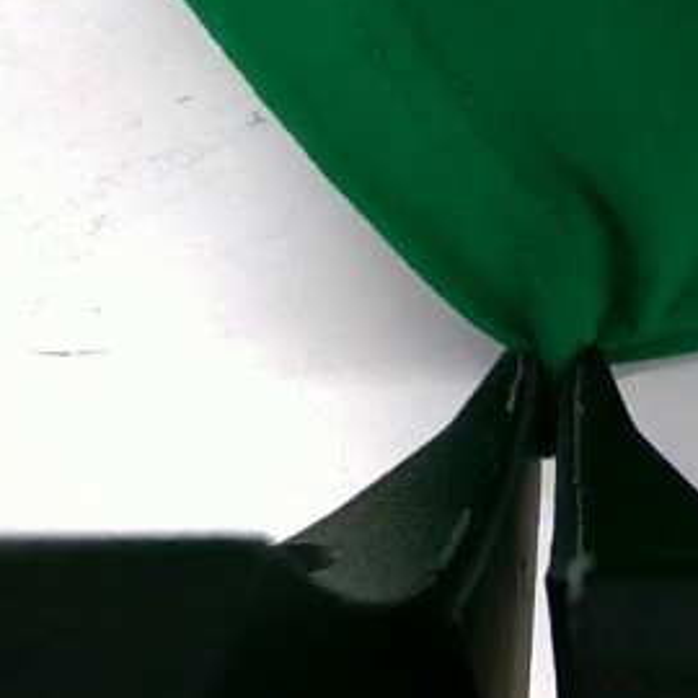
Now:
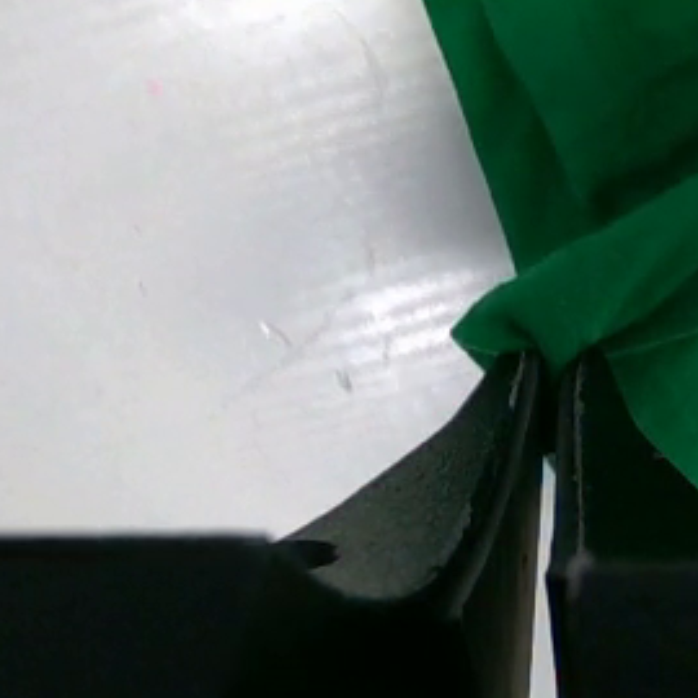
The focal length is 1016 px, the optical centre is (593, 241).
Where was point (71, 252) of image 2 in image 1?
out of view
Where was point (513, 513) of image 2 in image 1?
on the gripper
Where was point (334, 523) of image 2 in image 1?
on the gripper
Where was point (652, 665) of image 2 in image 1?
on the gripper
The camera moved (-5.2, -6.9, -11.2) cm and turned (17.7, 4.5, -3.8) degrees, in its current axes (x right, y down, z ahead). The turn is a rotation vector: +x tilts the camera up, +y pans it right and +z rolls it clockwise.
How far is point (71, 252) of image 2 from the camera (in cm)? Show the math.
Match in image 1: out of view, so can't triangulate
Depth: about 18.8 cm
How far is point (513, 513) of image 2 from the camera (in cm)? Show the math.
Match in image 1: it moves with the camera, so can't triangulate
Depth: about 8.4 cm
